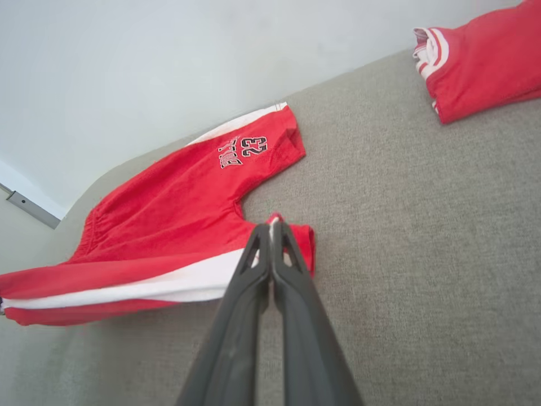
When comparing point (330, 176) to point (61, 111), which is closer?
point (330, 176)

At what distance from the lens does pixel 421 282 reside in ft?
0.509

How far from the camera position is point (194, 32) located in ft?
1.648

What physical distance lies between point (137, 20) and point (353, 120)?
18.58 inches

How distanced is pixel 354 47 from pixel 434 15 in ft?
0.406

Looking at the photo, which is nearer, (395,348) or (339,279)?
(395,348)

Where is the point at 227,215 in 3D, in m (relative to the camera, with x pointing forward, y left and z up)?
(0.250, 0.037, -0.011)

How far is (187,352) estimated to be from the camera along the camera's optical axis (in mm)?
209

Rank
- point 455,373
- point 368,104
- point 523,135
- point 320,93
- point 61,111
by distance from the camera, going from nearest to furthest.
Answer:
1. point 455,373
2. point 523,135
3. point 368,104
4. point 320,93
5. point 61,111

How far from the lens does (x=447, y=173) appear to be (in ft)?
0.606

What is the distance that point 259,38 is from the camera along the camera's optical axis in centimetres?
48.6

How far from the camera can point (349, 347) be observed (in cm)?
15.6

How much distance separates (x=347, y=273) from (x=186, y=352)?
0.133 meters

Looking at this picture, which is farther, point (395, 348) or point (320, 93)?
point (320, 93)

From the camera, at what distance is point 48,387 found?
0.853ft

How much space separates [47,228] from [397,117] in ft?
4.114

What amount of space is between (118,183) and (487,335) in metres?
0.499

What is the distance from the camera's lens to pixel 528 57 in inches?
7.34

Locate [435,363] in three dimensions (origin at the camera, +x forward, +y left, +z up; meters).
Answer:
(0.133, -0.081, -0.079)

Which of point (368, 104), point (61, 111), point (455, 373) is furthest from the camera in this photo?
point (61, 111)

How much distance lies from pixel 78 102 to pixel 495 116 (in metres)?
0.803

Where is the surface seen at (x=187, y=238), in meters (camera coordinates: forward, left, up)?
(0.249, 0.072, -0.031)

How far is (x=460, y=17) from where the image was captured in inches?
15.84
